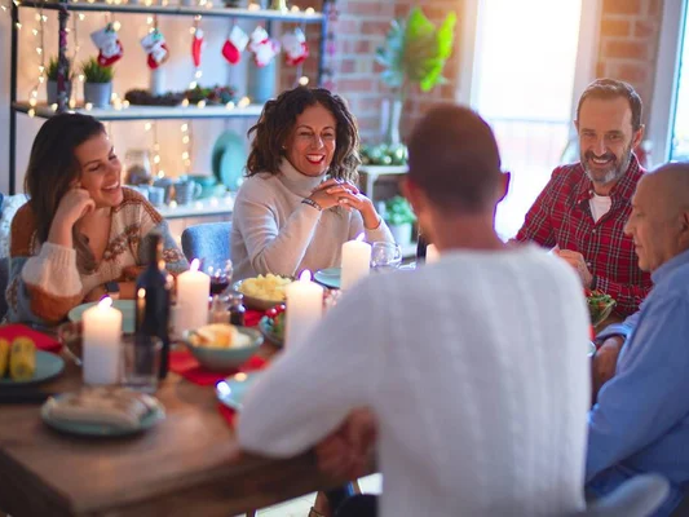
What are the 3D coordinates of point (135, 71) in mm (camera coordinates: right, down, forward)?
(-919, -820, 4484)

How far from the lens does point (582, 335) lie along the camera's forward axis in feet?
4.54

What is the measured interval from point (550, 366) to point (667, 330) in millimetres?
568

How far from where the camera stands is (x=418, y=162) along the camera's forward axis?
143 centimetres

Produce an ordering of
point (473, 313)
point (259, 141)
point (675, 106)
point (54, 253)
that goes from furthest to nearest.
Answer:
1. point (675, 106)
2. point (259, 141)
3. point (54, 253)
4. point (473, 313)

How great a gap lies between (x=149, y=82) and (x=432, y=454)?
3458 millimetres

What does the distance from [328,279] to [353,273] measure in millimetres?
164

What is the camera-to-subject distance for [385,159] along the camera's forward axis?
474 cm

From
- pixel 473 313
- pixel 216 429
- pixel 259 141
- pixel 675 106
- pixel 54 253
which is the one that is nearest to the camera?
pixel 473 313

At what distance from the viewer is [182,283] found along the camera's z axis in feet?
6.92

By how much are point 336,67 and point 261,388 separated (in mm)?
3714

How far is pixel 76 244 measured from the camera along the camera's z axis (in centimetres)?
242

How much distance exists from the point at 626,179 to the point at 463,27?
223cm

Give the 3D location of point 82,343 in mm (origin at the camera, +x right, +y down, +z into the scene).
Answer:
(-481, 155, 1872)

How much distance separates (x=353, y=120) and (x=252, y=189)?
0.37m

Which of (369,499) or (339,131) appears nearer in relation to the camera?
(369,499)

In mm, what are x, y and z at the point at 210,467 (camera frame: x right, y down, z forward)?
(-198, 308, 1505)

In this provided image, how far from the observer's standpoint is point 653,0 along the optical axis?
413 centimetres

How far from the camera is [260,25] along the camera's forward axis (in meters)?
4.89

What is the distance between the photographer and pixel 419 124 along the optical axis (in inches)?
57.9

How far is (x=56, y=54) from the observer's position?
4.17 m

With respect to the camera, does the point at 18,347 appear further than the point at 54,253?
No

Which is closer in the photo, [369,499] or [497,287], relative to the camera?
[497,287]
